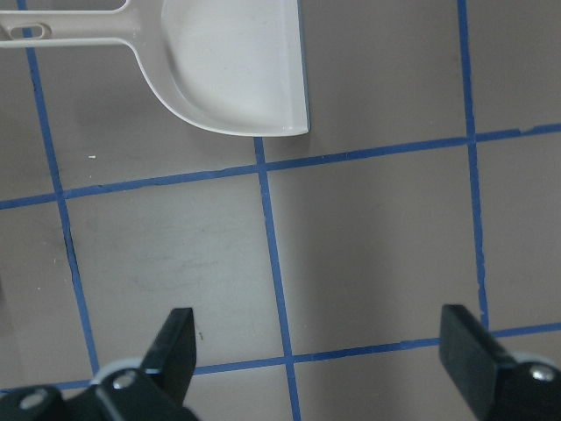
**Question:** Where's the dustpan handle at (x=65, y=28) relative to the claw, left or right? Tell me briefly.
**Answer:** Going by the photo, left.

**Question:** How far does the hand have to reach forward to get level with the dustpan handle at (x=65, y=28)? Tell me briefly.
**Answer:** 260 millimeters from the fingertips.

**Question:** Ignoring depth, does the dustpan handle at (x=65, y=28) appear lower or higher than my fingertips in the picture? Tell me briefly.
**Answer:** In the picture, the dustpan handle at (x=65, y=28) appears higher than the fingertips.

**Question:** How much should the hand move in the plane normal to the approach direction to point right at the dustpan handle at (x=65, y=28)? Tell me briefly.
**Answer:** Shift 228 millimeters left and 159 millimeters up.

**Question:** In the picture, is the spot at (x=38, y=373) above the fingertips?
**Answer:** No.

